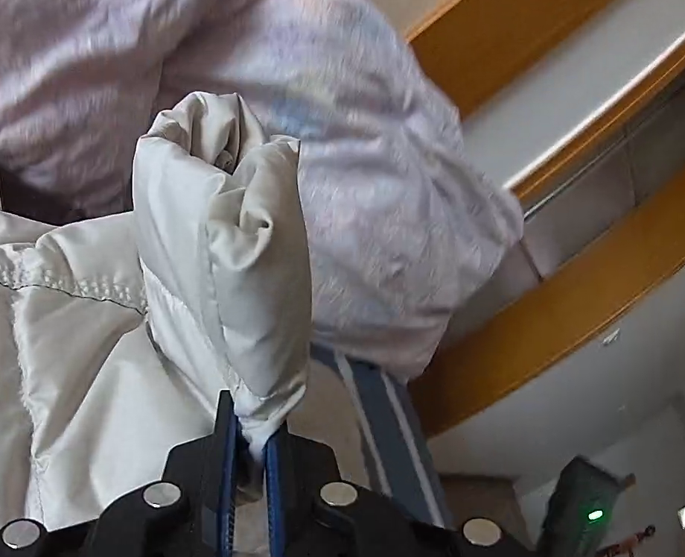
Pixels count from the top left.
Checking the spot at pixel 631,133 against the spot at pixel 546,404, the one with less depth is the spot at pixel 631,133.
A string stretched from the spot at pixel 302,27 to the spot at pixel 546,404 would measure 72.9 inches.
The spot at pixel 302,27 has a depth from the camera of 14.7 inches.
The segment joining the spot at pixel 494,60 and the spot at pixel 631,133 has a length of 37.8 inches.
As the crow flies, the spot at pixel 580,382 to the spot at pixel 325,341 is 64.0 inches.
